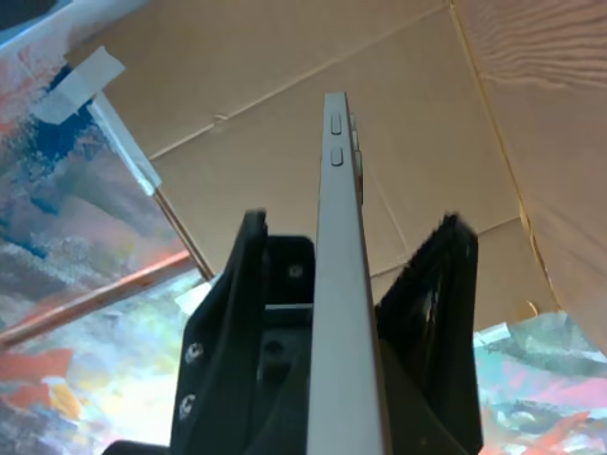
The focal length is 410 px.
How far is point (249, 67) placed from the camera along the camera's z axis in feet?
2.244

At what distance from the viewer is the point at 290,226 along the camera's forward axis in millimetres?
775

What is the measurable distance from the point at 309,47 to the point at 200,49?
179 mm

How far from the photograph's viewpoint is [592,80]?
0.319 meters

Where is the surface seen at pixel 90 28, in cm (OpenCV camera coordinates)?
(-34.9, -32.8, 69.4)

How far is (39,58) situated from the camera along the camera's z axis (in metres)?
0.724

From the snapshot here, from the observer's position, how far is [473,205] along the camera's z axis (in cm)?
71.8

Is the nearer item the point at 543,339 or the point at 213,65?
the point at 213,65

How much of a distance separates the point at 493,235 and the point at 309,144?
37.7cm

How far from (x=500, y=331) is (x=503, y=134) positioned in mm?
416

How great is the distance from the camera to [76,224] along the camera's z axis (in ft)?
2.713

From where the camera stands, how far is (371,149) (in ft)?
2.318

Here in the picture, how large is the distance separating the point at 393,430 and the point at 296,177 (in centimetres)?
69.0

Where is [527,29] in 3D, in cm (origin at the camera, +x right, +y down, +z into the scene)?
(22.5, -19.8, 39.2)

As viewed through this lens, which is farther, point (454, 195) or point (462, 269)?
point (454, 195)

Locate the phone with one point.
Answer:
(343, 253)

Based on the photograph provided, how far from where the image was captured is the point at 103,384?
37.77 inches

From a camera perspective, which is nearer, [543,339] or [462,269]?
[462,269]
